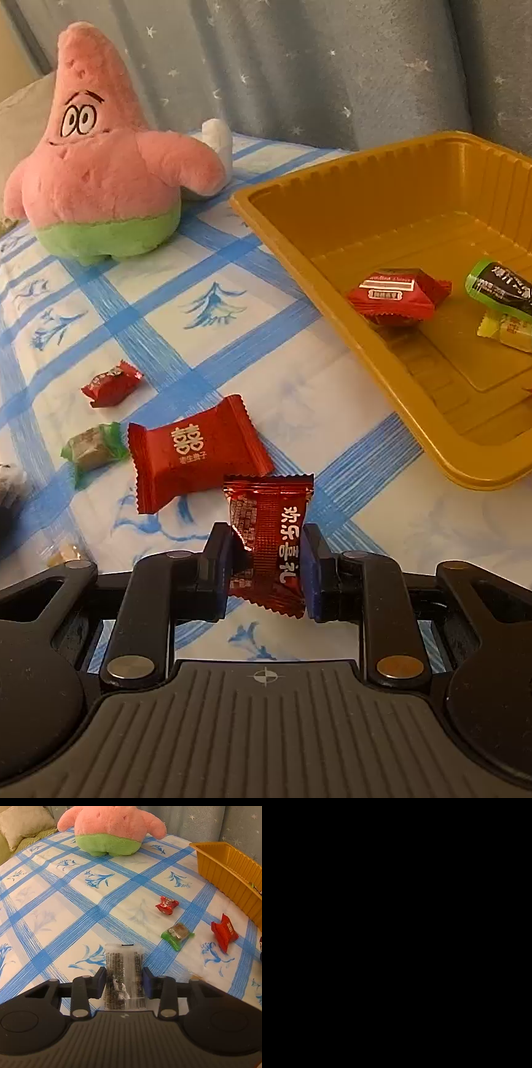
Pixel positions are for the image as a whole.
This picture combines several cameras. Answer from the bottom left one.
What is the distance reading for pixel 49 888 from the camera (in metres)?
0.26

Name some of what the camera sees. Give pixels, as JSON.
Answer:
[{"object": "clear seaweed packet", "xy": [124, 967]}]

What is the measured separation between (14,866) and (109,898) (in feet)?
1.20

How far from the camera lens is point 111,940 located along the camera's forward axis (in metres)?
0.20

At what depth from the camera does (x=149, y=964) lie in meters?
0.18

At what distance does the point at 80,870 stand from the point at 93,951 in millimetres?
193

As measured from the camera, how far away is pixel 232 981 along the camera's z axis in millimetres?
166

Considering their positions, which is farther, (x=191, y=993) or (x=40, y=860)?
(x=40, y=860)

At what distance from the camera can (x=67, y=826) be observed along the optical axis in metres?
0.25

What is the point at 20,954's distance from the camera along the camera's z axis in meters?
0.18

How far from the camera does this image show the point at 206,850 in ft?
0.91

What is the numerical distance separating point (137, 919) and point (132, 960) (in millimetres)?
77

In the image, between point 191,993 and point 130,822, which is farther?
point 130,822

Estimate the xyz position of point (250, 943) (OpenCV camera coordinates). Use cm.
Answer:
(20.6, 1.3, 19.8)

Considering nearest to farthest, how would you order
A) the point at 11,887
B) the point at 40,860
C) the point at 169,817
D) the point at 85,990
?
the point at 85,990
the point at 11,887
the point at 40,860
the point at 169,817

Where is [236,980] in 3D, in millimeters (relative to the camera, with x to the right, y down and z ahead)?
(147, 61, 165)

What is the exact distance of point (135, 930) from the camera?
8.20 inches

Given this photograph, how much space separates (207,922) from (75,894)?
0.23 meters
